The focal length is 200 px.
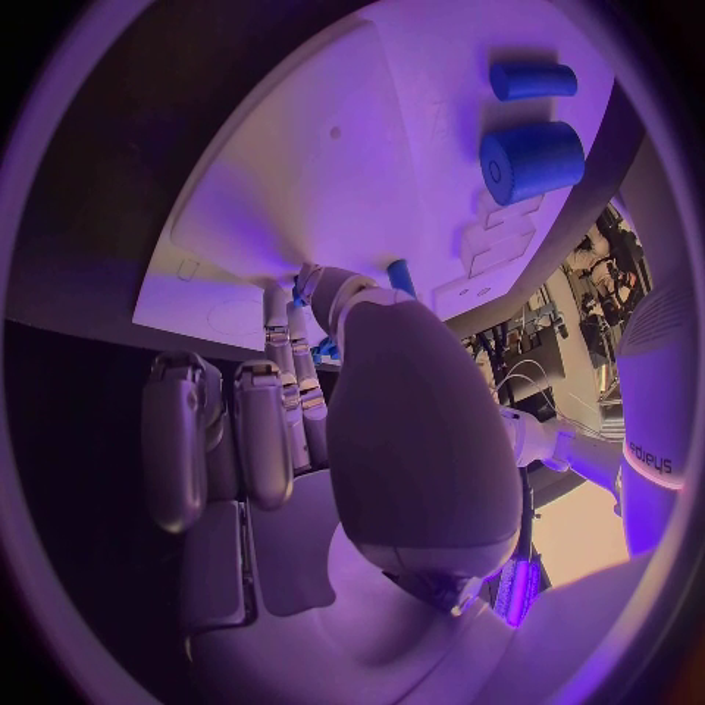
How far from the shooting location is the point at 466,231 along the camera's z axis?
0.138 m

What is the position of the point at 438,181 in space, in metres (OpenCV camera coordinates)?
(0.055, -0.082, 0.095)

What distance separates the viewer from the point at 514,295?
358 millimetres

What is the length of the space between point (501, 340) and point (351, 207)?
0.888 meters

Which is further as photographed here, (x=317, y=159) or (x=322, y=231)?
(x=322, y=231)

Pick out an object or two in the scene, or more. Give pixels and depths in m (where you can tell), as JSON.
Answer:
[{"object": "board", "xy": [340, 163], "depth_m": 0.076}, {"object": "cylinder", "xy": [532, 160]}]

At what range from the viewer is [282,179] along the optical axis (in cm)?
7.3

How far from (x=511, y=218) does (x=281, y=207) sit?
16.7 cm

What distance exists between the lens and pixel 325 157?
0.233 ft

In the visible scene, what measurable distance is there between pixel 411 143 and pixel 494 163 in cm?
4.7

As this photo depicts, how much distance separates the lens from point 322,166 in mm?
75

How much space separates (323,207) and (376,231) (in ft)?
0.135

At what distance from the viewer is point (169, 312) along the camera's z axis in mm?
132

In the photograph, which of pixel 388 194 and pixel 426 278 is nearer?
pixel 388 194

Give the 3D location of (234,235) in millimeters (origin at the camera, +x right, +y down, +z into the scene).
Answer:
(-59, -49, 87)

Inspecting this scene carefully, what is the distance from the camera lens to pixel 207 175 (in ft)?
0.187

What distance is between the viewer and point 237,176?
0.063 metres

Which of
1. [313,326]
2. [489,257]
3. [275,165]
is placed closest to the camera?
[275,165]
